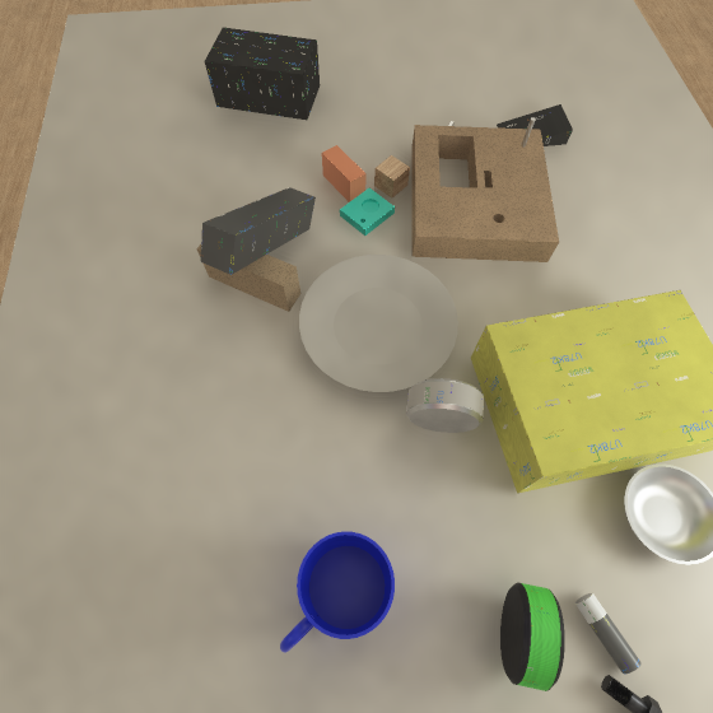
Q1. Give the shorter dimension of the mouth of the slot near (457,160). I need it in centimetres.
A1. Approx. 5.4 cm

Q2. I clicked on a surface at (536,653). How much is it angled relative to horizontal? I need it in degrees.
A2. Approx. 19 deg

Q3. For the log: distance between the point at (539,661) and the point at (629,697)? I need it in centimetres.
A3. Approx. 12.3 cm

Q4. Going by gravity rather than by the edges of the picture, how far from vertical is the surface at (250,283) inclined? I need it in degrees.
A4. Approx. 0 deg

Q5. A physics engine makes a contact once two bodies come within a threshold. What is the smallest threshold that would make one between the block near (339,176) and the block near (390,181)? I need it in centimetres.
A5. Approx. 2.3 cm

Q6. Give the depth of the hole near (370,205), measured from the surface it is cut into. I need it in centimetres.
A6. Approx. 0.6 cm

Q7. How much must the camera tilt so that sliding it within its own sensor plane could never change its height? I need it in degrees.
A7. Approx. 26 deg

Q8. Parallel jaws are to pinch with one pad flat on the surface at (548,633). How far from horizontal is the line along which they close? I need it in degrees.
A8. Approx. 85 deg

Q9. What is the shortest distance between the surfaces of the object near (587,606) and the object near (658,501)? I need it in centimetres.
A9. Approx. 7.4 cm

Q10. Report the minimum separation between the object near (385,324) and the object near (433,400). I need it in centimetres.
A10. Approx. 1.3 cm

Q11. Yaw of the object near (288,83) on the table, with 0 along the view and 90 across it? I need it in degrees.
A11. Approx. 79 deg

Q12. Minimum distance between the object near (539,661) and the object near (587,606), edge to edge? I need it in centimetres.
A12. Approx. 3.9 cm

